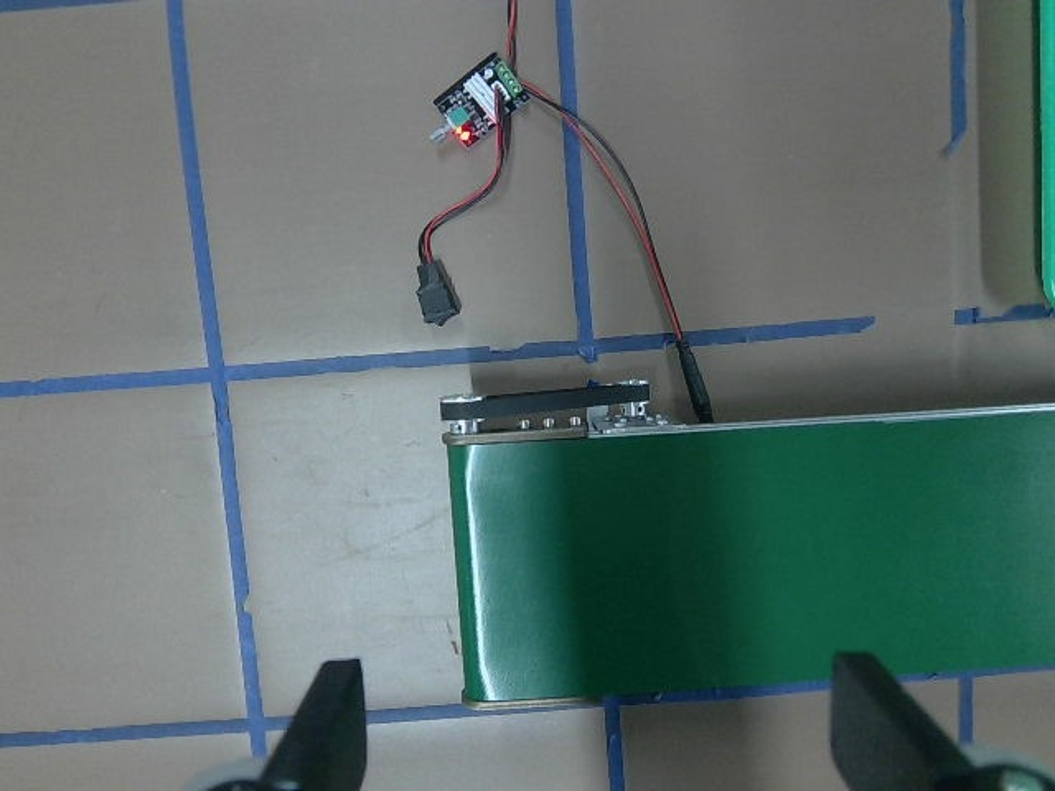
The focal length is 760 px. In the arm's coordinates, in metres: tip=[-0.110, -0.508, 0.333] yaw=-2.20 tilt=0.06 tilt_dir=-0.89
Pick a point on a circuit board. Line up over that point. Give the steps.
Circuit board: at (467, 102)
Going straight down, the gripper lands at: (551, 473)
Error right in the image ≈ -0.045 m
Error up in the image ≈ 0.222 m
Image right, in the arm's axes = (cos(yaw), sin(yaw)) = (cos(-2.20), sin(-2.20)) = (-0.589, -0.808)
Image up, in the arm's axes = (-sin(yaw), cos(yaw)) = (0.808, -0.589)
Move = error right × image right + error up × image up = -0.045 × (-0.589, -0.808) + 0.222 × (0.808, -0.589) = (0.206, -0.094) m
New position = tip + move = (-0.110, -0.508) + (0.206, -0.094) = (0.096, -0.602) m
Length of the move = √(0.206² + (-0.094)²) = 0.226 m
Lined up before moving (within 0.02 m)? 0.226 ≥ 0.02, so no
